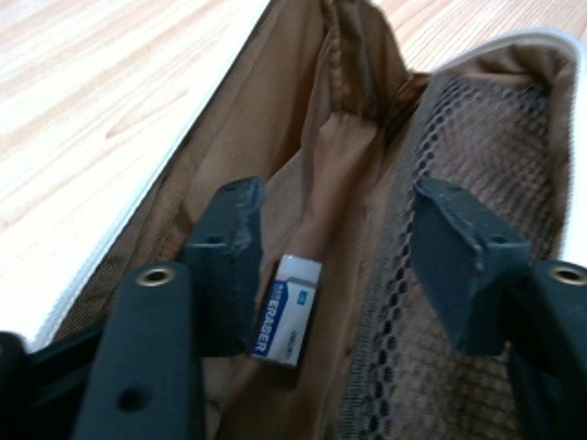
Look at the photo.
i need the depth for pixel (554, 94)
About 12.1 centimetres.
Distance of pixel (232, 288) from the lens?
7.6 centimetres, roughly.
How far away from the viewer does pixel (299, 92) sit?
Pixel (299, 92) sits about 15.1 centimetres away.
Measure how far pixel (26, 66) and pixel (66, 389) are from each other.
They're about 24.0 centimetres apart.
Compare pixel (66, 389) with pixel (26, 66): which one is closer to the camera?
I'd say pixel (66, 389).
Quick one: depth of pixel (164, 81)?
Pixel (164, 81) sits about 23.2 centimetres away.
